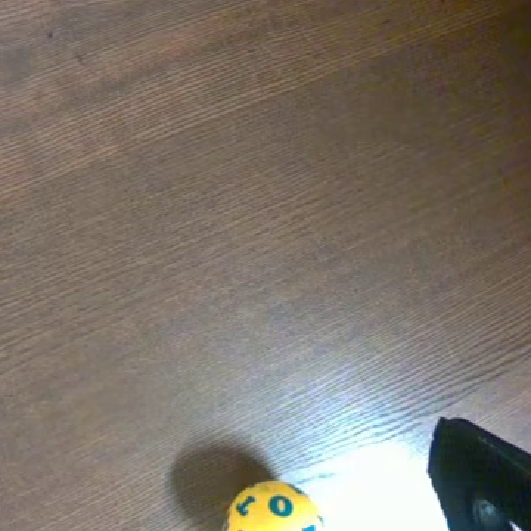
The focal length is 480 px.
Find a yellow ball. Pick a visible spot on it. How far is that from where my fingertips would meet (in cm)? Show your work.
Where the fingertips would meet: pixel (213, 439), depth ≈ 9.5 cm
Yellow ball: pixel (272, 508), depth ≈ 28.4 cm
Ahead = object depth - fingertip depth = 28.4 - 9.5 = 18.9 cm
Right of the fingertips ≈ 3.5 cm
Down from the fingertips ≈ 11.1 cm
Distance = √(ahead² + right² + down²) = √(18.9² + 3.5² + 11.1²) = 22.2 cm
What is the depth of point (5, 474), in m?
0.300
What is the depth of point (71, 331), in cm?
31.5
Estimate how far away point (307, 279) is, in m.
0.355
